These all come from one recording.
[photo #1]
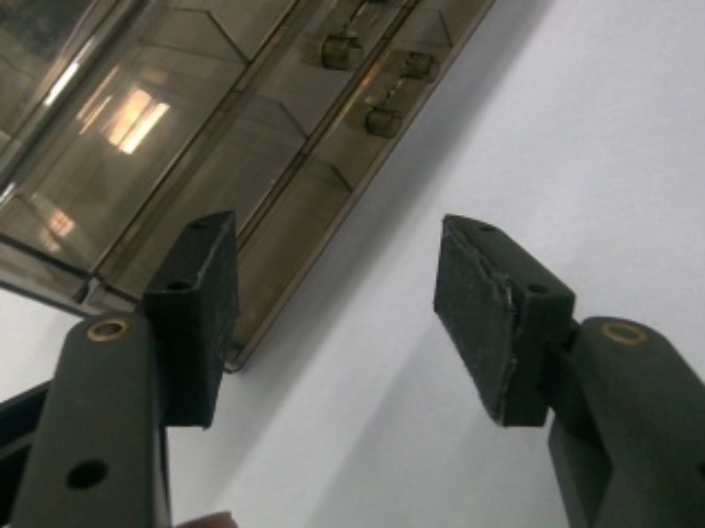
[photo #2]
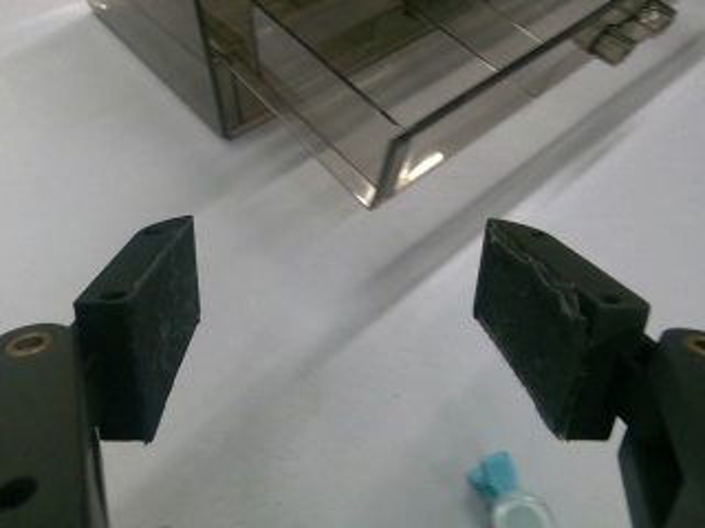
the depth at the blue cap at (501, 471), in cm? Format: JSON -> {"answer_cm": 12.1}
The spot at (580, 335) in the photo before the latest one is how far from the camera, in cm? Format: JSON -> {"answer_cm": 7.6}
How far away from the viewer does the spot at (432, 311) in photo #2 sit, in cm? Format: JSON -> {"answer_cm": 15.9}
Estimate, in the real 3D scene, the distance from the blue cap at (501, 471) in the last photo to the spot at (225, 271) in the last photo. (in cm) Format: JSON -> {"answer_cm": 10.2}
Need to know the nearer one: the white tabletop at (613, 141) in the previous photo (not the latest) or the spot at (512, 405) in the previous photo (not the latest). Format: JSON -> {"answer": "spot at (512, 405) in the previous photo (not the latest)"}
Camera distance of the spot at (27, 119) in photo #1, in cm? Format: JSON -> {"answer_cm": 9.9}
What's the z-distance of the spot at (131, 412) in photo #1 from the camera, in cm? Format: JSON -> {"answer_cm": 5.5}
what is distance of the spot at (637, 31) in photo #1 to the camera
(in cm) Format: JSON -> {"answer_cm": 17.1}
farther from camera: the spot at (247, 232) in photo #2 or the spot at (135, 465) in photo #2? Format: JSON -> {"answer": "spot at (247, 232) in photo #2"}
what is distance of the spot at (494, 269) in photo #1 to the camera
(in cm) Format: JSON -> {"answer_cm": 8.6}
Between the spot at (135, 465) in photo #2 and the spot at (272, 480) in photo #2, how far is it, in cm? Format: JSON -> {"answer_cm": 3.8}
